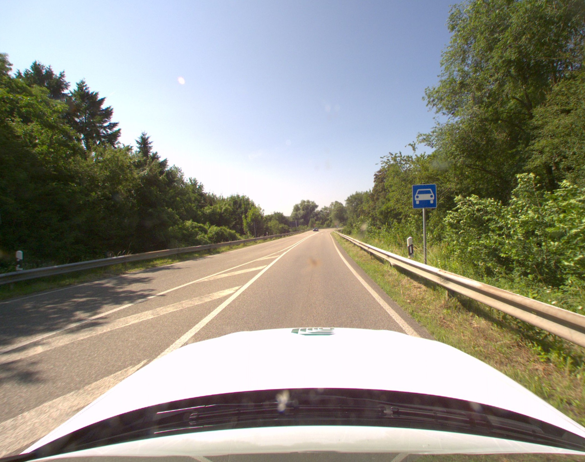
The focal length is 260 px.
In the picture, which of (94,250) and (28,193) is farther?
(94,250)

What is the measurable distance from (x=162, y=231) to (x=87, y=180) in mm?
6211

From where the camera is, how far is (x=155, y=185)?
2105cm

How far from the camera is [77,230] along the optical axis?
14179 mm

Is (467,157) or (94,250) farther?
(94,250)

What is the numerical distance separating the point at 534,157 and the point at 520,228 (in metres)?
6.03

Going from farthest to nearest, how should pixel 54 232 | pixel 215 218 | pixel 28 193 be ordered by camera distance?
pixel 215 218, pixel 54 232, pixel 28 193

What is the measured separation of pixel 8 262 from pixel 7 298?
6587 millimetres

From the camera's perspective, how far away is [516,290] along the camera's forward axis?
658 cm

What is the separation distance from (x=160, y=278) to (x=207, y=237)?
23734mm

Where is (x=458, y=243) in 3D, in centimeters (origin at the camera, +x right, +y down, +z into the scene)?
(661, 50, 1008)

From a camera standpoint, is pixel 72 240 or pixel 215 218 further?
pixel 215 218

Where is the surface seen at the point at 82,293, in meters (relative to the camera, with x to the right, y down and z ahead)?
(-5.41, 1.60, 7.27)

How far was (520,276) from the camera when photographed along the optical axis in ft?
21.8

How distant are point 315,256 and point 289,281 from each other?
7.18m

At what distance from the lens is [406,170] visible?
27549 mm

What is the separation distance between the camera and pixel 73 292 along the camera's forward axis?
7.50 metres

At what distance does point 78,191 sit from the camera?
1419cm

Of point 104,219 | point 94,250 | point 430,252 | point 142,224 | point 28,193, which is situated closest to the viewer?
point 430,252

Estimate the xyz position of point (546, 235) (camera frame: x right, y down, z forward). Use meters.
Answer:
(6.81, 0.13, 6.64)

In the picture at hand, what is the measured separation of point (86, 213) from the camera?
45.7ft

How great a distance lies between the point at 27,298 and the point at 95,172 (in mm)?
11527

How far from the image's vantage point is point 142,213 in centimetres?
2161
